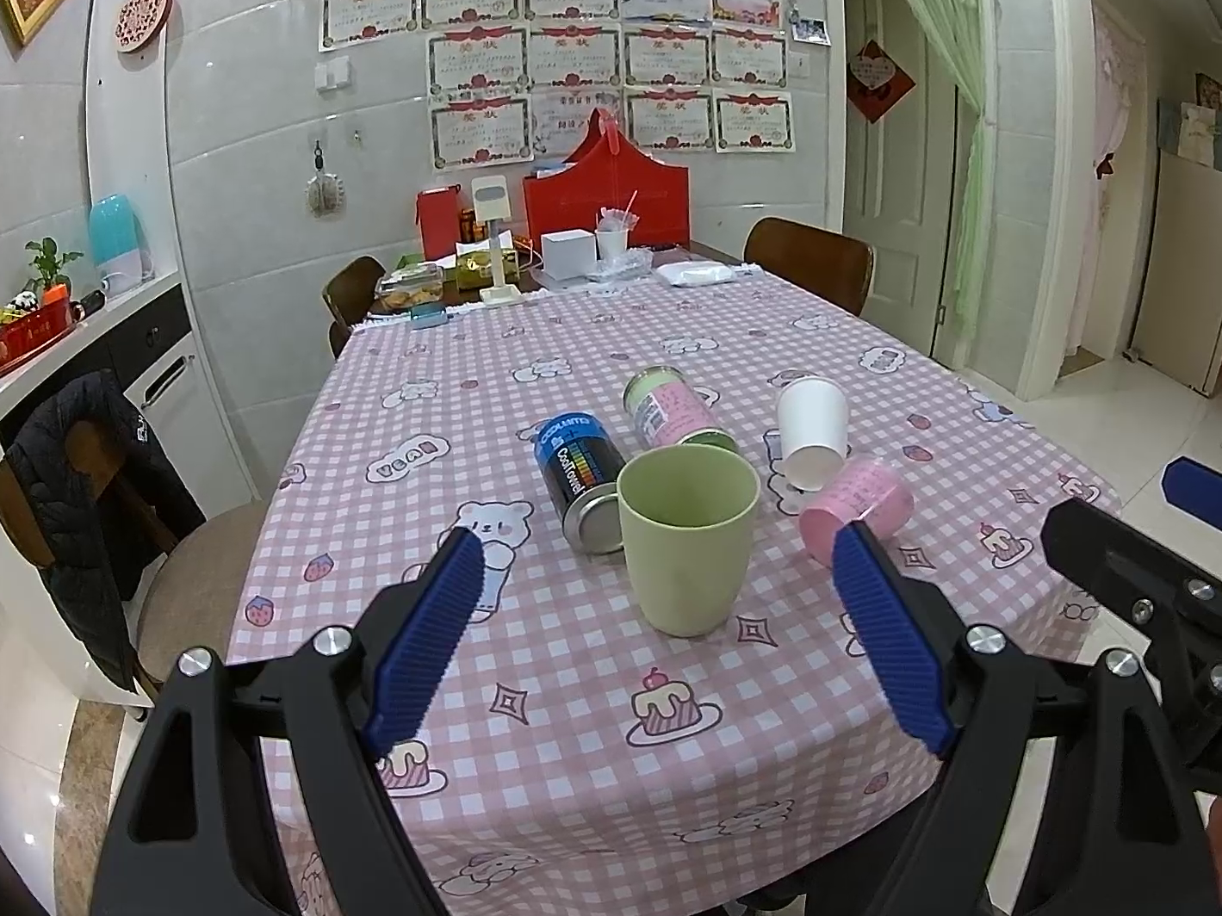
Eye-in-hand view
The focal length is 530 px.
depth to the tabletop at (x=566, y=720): 25 cm.
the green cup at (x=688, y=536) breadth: 7 cm.
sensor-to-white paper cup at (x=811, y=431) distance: 43 cm.
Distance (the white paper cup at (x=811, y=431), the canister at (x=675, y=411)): 11 cm.
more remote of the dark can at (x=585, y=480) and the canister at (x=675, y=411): The canister.
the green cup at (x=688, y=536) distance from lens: 26 cm.
